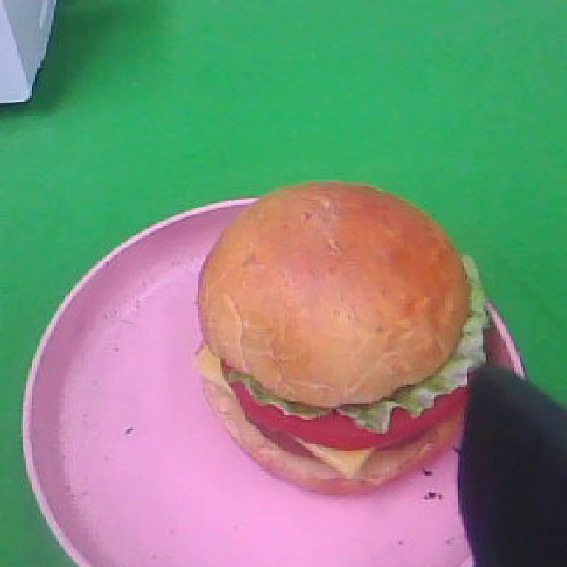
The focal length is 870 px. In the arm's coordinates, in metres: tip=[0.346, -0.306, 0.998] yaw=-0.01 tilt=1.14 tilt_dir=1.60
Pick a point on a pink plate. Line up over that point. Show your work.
Pink plate: at (130, 482)
Spot straight below the gripper: below the picture
Error right in the picture ≈ -0.052 m
Error up in the picture ≈ 0.118 m
Picture right, in the arm's axes = (cos(yaw), sin(yaw)) = (cos(-0.01), sin(-0.01)) = (1.000, -0.010)
Picture up, in the arm's axes = (-sin(yaw), cos(yaw)) = (0.010, 1.000)
Move = error right × picture right + error up × picture up = -0.052 × (1.000, -0.010) + 0.118 × (0.010, 1.000) = (-0.051, 0.119) m
New position = tip + move = (0.346, -0.306) + (-0.051, 0.119) = (0.295, -0.187) m
Length of the move = √((-0.051)² + 0.119²) = 0.129 m
Lined up before moving (within 0.02 m)? 0.129 ≥ 0.02, so no
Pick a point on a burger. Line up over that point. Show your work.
Burger: at (336, 328)
Spot straight below the gripper: below the picture
Error right in the picture ≈ 0.036 m
Error up in the picture ≈ 0.130 m
Picture right, in the arm's axes = (cos(yaw), sin(yaw)) = (cos(-0.01), sin(-0.01)) = (1.000, -0.010)
Picture up, in the arm's axes = (-sin(yaw), cos(yaw)) = (0.010, 1.000)
Move = error right × picture right + error up × picture up = 0.036 × (1.000, -0.010) + 0.130 × (0.010, 1.000) = (0.037, 0.130) m
New position = tip + move = (0.346, -0.306) + (0.037, 0.130) = (0.383, -0.176) m
Length of the move = √(0.037² + 0.130²) = 0.135 m
Lined up before moving (within 0.02 m)? 0.135 ≥ 0.02, so no
